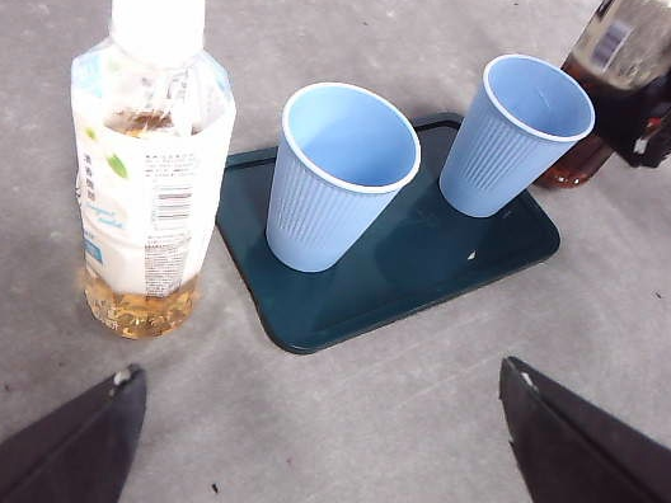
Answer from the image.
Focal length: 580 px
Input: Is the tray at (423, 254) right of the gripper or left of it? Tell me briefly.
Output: Confirmed: right.
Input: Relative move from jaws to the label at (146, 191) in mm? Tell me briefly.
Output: You'd move 71mm to the left, 9mm up and 115mm forward.
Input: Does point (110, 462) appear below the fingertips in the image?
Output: Yes.
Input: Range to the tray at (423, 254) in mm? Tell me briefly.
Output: Somewhere near 423mm.
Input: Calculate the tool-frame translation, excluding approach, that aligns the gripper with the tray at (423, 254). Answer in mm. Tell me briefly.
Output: You'd move 72mm to the right and 87mm down.
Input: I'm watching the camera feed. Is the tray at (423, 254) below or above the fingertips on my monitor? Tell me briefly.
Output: In the picture, the tray at (423, 254) is above the fingertips.
